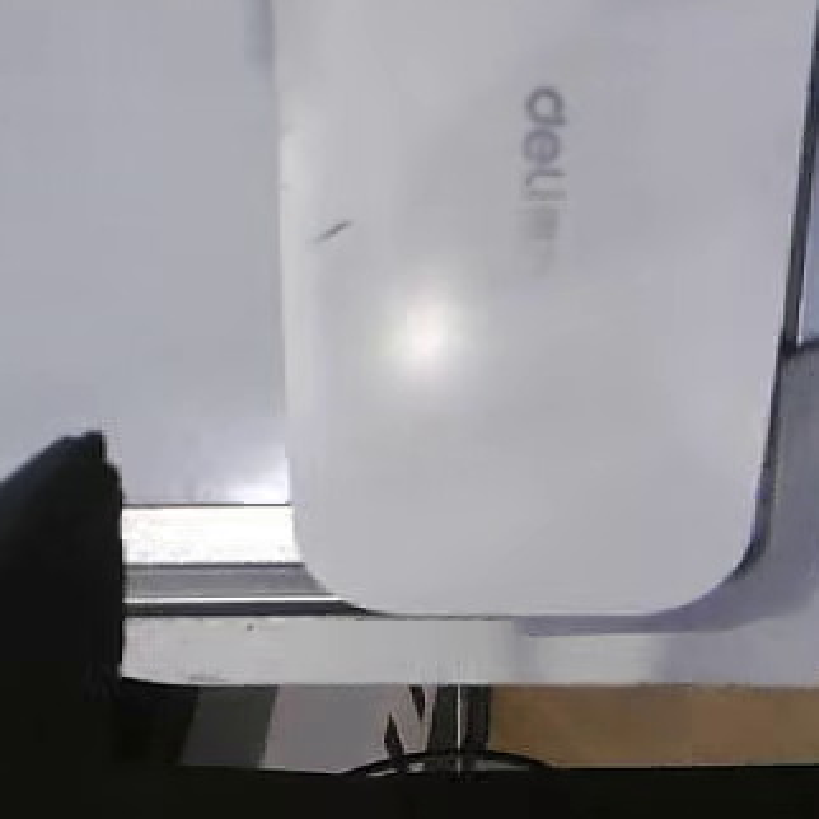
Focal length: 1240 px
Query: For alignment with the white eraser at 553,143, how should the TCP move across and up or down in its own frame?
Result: 0.9 cm right and 2.5 cm up
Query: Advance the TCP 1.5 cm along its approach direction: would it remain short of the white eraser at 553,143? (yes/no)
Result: Yes
